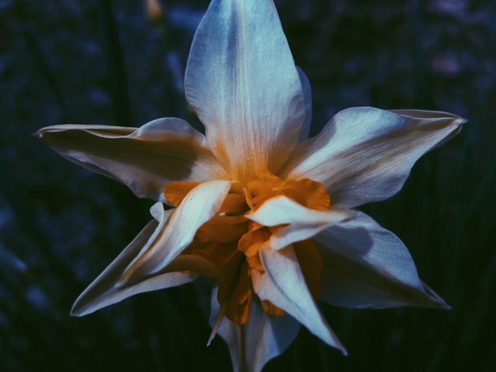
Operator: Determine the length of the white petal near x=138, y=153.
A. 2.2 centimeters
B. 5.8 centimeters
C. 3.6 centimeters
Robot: C.
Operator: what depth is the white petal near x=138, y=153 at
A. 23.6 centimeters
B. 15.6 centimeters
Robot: B.
